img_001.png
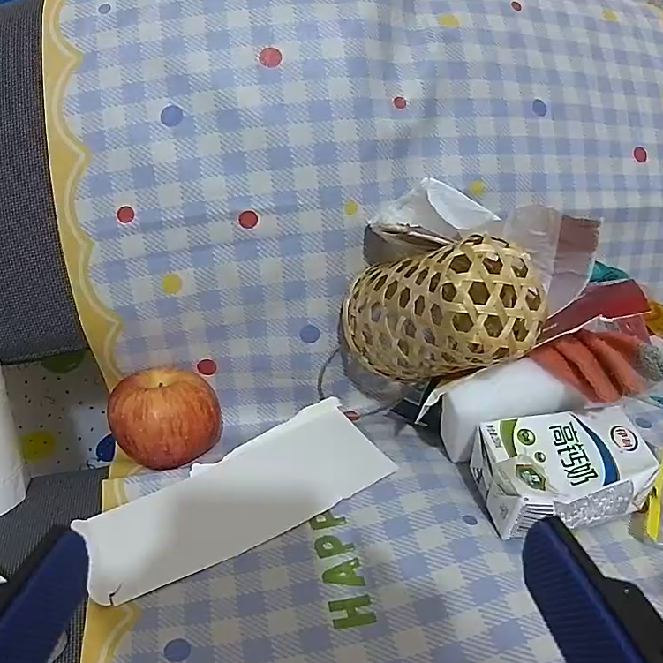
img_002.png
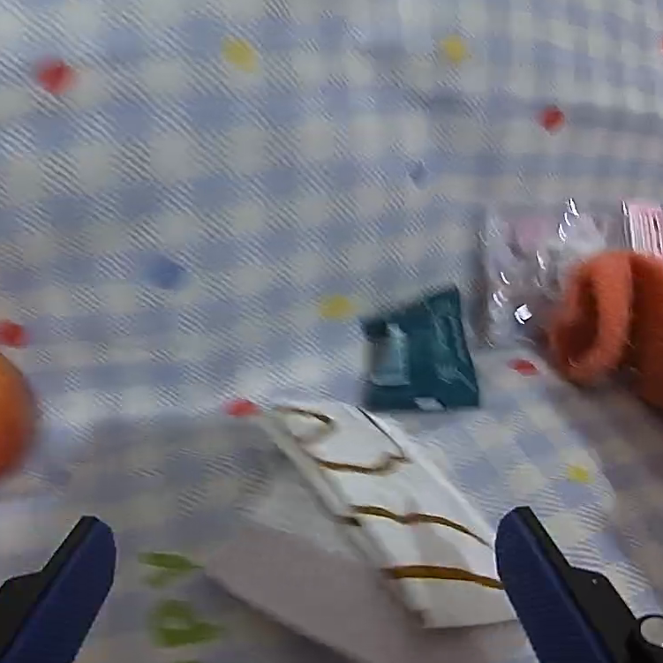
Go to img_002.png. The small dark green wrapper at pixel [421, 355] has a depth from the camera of 10 inches.
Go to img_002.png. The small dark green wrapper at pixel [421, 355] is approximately 2 inches in width.
